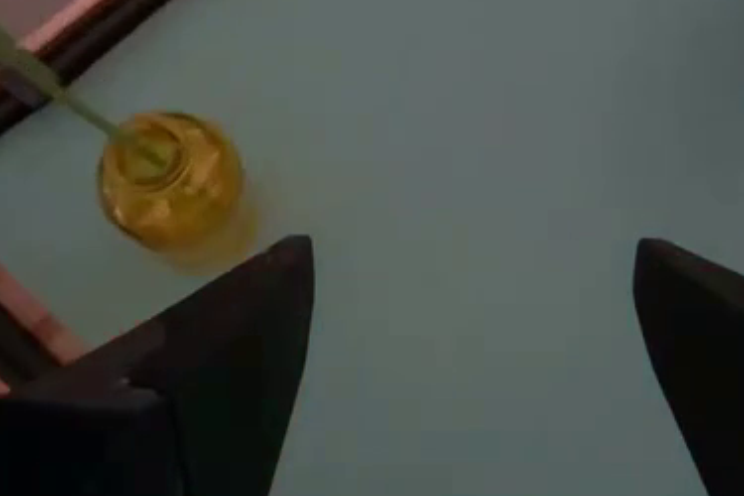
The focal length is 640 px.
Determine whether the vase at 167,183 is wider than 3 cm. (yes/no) yes
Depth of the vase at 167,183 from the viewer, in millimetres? About 282 mm from the camera.
